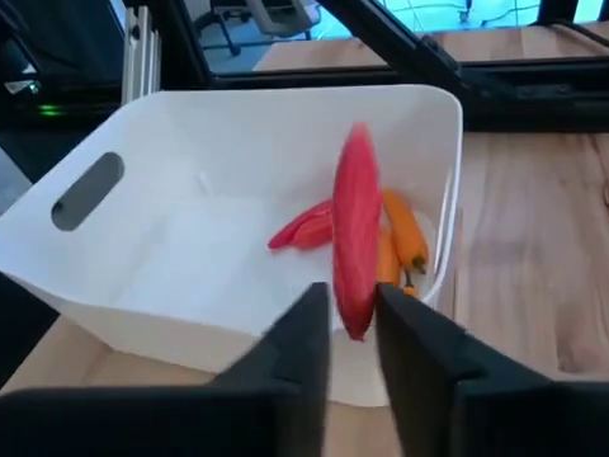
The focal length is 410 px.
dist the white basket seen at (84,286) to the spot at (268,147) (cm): 13.0
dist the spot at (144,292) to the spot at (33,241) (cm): 6.6
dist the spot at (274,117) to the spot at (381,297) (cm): 16.7
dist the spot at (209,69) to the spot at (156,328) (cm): 24.9
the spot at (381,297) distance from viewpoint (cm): 9.5
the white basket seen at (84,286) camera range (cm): 22.9
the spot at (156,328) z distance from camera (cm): 17.7
